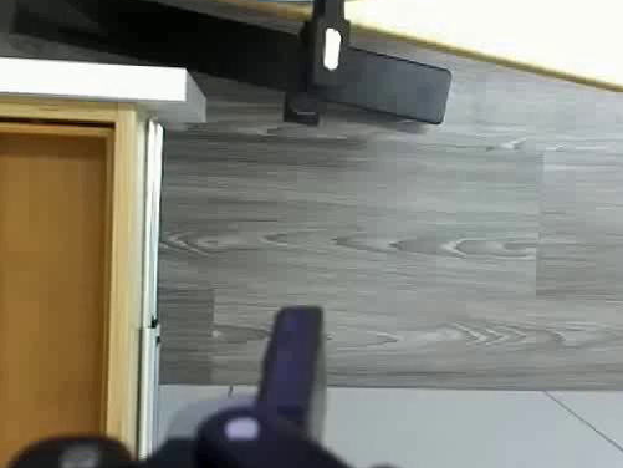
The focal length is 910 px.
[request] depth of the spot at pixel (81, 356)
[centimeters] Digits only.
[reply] 64.5
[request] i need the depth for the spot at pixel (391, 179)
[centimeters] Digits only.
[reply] 138.6
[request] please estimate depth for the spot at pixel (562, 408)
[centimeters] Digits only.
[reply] 118.6
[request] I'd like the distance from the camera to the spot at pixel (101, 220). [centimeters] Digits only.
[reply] 64.1
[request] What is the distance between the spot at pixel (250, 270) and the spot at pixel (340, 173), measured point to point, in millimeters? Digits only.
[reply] 199
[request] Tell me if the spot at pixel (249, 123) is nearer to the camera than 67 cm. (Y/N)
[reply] N
